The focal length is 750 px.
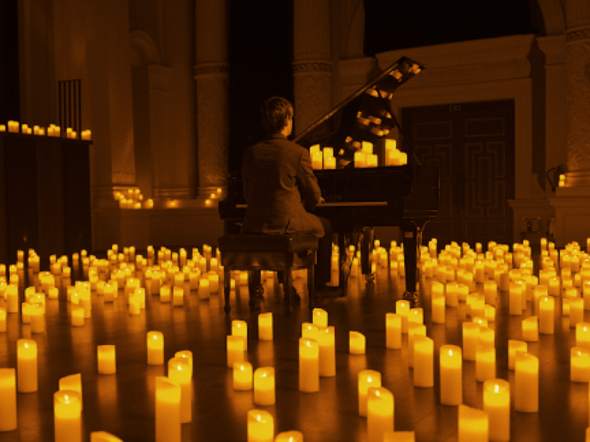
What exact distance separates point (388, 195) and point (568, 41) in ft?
24.0

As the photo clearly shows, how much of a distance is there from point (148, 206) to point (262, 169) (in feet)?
26.5

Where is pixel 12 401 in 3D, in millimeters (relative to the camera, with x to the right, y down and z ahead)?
(-924, 592, 2438)

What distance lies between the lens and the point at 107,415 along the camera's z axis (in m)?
2.59

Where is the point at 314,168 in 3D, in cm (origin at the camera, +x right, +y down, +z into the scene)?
(16, -42, 601)

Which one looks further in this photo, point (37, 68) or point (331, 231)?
point (37, 68)

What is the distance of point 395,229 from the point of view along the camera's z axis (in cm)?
1321

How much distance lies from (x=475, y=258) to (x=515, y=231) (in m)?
4.45

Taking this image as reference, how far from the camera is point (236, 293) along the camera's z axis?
5.99m

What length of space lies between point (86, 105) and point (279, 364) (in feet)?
30.0

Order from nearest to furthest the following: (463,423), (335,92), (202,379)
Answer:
(463,423), (202,379), (335,92)

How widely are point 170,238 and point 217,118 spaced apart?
2.40 metres

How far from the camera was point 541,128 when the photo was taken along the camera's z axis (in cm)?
1246

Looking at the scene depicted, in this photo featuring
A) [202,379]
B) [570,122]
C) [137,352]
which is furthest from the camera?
[570,122]

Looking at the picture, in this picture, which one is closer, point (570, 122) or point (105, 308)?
point (105, 308)

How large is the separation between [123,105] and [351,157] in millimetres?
6757

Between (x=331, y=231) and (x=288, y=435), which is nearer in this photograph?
(x=288, y=435)

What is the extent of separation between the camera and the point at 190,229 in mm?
13627

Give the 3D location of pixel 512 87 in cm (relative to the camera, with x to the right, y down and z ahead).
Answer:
(359, -219, 1252)

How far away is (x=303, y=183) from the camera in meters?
4.88

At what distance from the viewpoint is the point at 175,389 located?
7.32ft

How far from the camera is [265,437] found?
7.20 ft

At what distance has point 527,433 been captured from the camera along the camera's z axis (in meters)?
2.35
